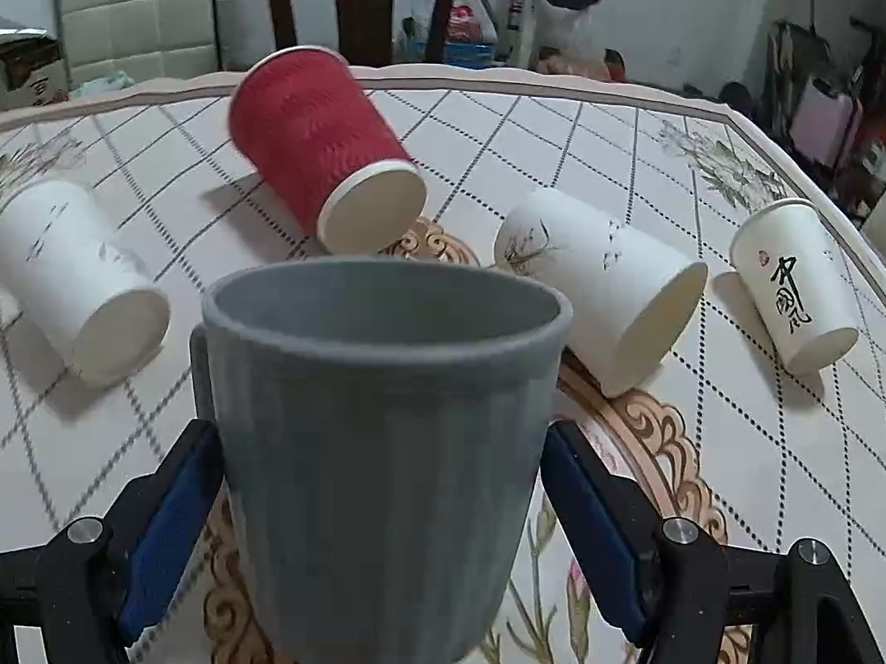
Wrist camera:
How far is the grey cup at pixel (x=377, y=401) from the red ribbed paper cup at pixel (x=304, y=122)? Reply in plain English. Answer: roughly 204 millimetres
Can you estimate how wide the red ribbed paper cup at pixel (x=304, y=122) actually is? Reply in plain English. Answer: The red ribbed paper cup at pixel (x=304, y=122): about 69 millimetres.
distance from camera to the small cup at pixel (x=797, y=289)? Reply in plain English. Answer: About 211 millimetres.
